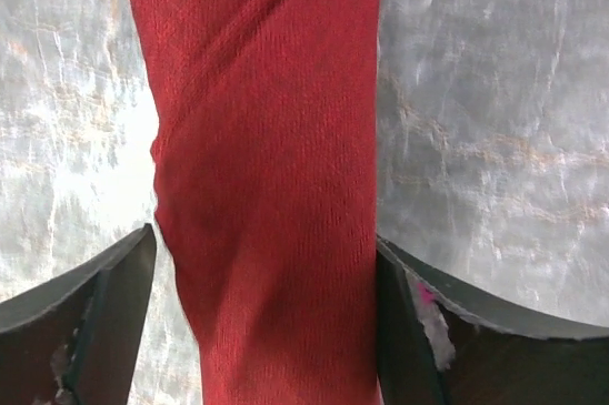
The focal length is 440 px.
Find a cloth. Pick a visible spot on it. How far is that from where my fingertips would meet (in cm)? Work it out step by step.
Where the fingertips would meet: pixel (253, 238), depth ~ 14.9 cm
Cloth: pixel (255, 4), depth ~ 10.9 cm
Forward = object depth - fingertip depth = 10.9 - 14.9 = -4.0 cm
Right of the fingertips ~ 0.1 cm
Down from the fingertips ~ -6.4 cm
Distance = sqrt(forward**2 + right**2 + down**2) = sqrt((-4.0)**2 + 0.1**2 + (-6.4)**2) = 7.5 cm
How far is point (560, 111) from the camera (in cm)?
13.4
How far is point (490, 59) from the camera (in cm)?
13.2
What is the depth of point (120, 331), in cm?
11.3
